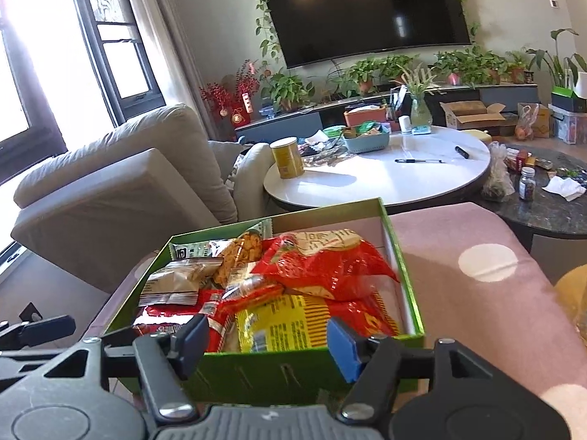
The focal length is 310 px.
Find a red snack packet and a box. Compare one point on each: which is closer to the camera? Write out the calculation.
Red snack packet: pixel (335, 265), depth ~ 26.5 cm
Box: pixel (265, 378), depth ~ 21.1 cm
Compare the depths: 21.1 < 26.5
Answer: box
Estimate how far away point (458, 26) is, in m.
1.650
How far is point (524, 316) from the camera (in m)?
0.203
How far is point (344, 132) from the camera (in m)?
1.005
